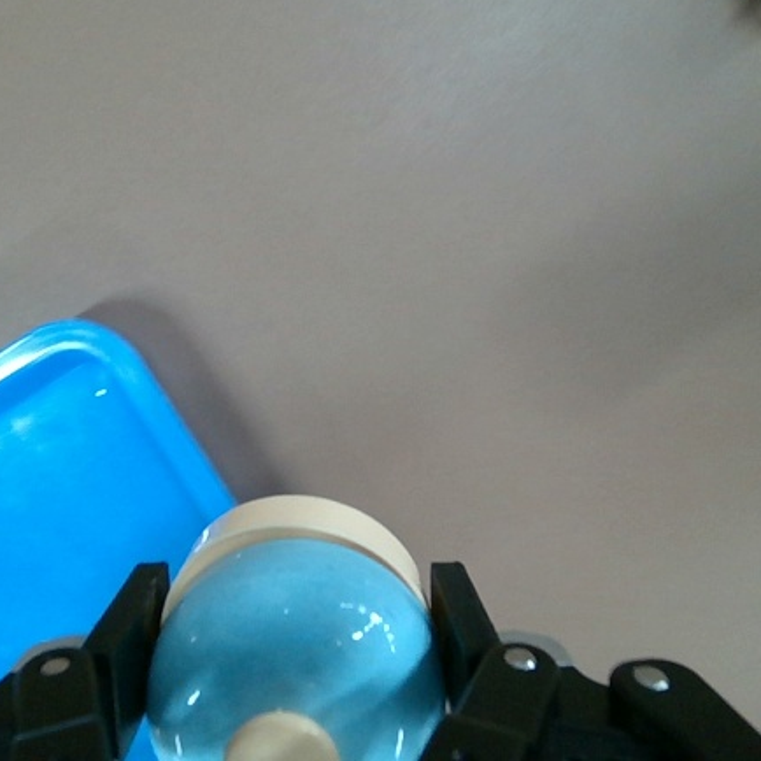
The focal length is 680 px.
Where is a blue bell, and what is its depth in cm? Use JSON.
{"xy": [295, 665], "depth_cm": 11.8}
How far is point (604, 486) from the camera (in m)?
0.340
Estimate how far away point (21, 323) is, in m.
0.334
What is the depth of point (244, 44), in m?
0.311
